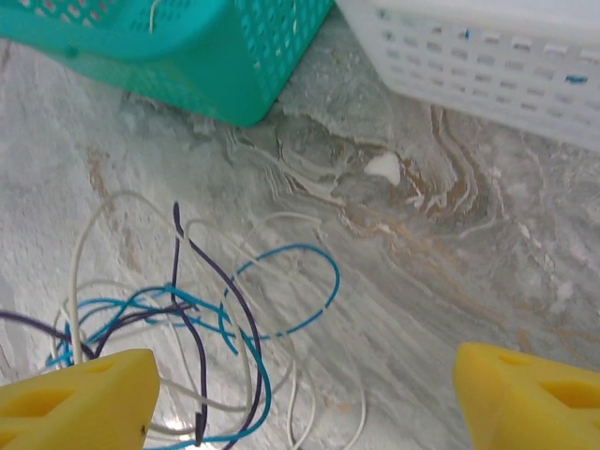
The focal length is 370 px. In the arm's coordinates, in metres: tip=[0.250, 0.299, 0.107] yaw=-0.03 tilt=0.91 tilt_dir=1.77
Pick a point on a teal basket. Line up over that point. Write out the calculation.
Teal basket: pixel (217, 58)
Where the gripper would land: (359, 376)
Error right in the image ≈ -0.042 m
Error up in the image ≈ 0.133 m
Image right, in the arm's axes = (cos(yaw), sin(yaw)) = (cos(-0.03), sin(-0.03)) = (1.000, -0.030)
Image up, in the arm's axes = (-sin(yaw), cos(yaw)) = (0.030, 1.000)
Move = error right * image right + error up * image up = -0.042 * (1.000, -0.030) + 0.133 * (0.030, 1.000) = (-0.038, 0.134) m
New position = tip + move = (0.250, 0.299) + (-0.038, 0.134) = (0.212, 0.433) m
Distance to move = sqrt((-0.038)^2 + 0.134^2) = 0.139 m
Lined up already (within 0.02 m)? 0.139 >= 0.02, so no
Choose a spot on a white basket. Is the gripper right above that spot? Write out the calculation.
White basket: pixel (513, 63)
Where the gripper would land: (359, 376)
Error right in the image ≈ 0.077 m
Error up in the image ≈ 0.103 m
Image right, in the arm's axes = (cos(yaw), sin(yaw)) = (cos(-0.03), sin(-0.03)) = (1.000, -0.030)
Image up, in the arm's axes = (-sin(yaw), cos(yaw)) = (0.030, 1.000)
Move = error right * image right + error up * image up = 0.077 * (1.000, -0.030) + 0.103 * (0.030, 1.000) = (0.080, 0.101) m
New position = tip + move = (0.250, 0.299) + (0.080, 0.101) = (0.330, 0.400) m
Distance to move = sqrt(0.080^2 + 0.101^2) = 0.129 m
Lined up (within 0.02 m)? 0.129 >= 0.02, so no
